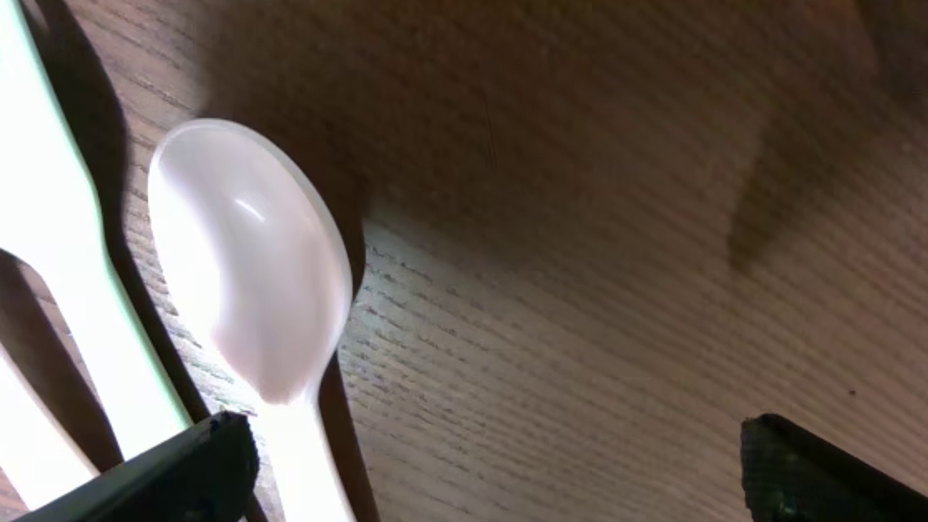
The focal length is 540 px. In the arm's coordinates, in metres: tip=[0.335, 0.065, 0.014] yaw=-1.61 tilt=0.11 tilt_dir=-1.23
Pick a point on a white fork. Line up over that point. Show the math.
White fork: pixel (25, 198)
Spot straight below the gripper: (473, 355)
Offset right in the picture ≈ -0.074 m
Offset up in the picture ≈ 0.041 m
Picture right, in the arm's axes = (cos(yaw), sin(yaw)) = (cos(-1.61), sin(-1.61)) = (-0.039, -0.999)
Picture up, in the arm's axes = (-sin(yaw), cos(yaw)) = (0.999, -0.039)
Move = offset right × picture right + offset up × picture up = -0.074 × (-0.039, -0.999) + 0.041 × (0.999, -0.039) = (0.044, 0.072) m
New position = tip + move = (0.335, 0.065) + (0.044, 0.072) = (0.379, 0.137) m
Distance to move = √(0.044² + 0.072²) = 0.084 m
Lined up before the move (within 0.02 m)? 0.084 ≥ 0.02, so no
